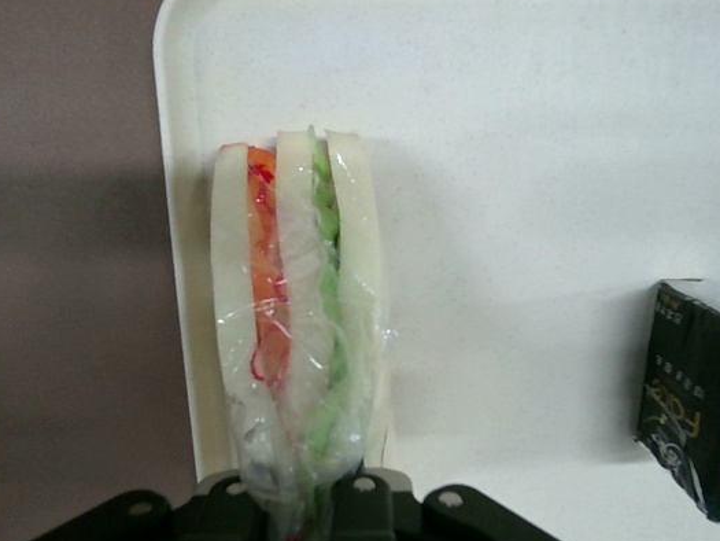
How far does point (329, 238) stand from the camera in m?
0.146

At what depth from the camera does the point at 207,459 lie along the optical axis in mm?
224

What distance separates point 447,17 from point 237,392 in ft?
0.494

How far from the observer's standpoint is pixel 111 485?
0.761 ft

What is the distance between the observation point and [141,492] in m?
0.114

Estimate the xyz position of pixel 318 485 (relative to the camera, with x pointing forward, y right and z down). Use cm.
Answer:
(12.1, -0.9, 4.9)

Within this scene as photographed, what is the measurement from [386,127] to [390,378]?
0.332ft

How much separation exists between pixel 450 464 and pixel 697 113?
17.6cm

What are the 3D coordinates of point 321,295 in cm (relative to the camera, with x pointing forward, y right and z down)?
(13.6, -1.0, 0.6)

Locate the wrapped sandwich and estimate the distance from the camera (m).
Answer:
[301, 360], 0.131 m

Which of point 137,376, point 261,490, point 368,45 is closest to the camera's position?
point 261,490

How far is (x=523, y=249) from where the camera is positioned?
8.35 inches

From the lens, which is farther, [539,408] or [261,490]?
[539,408]

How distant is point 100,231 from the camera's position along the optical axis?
20.8 centimetres

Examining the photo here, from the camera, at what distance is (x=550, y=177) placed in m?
0.206

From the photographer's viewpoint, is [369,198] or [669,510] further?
[669,510]

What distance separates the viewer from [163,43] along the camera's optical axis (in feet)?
0.610

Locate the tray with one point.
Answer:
(516, 56)

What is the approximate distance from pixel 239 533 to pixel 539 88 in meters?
0.179
